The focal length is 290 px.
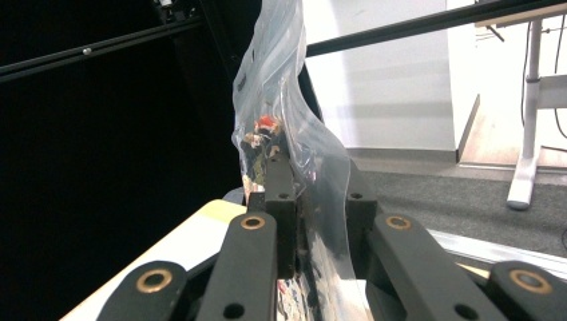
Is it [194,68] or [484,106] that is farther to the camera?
[484,106]

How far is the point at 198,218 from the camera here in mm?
540

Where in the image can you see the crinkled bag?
(294,126)

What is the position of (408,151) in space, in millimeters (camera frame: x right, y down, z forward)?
(702, -52, 1608)

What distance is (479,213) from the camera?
116.2cm

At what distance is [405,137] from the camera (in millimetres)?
1582

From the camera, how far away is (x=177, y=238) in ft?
1.647

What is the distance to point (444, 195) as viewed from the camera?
1.301 metres

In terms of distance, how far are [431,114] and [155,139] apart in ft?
4.240

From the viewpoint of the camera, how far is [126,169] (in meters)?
1.117

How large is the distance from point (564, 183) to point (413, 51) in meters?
0.821

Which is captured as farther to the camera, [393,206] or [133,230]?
[393,206]

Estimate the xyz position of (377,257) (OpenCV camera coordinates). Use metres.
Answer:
(0.023, 0.023, 0.070)

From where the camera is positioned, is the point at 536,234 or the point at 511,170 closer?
the point at 536,234

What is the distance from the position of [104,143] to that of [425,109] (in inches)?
56.20

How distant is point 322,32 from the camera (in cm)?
139.2

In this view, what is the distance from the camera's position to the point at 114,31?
1.035m

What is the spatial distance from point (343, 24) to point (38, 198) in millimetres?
1357
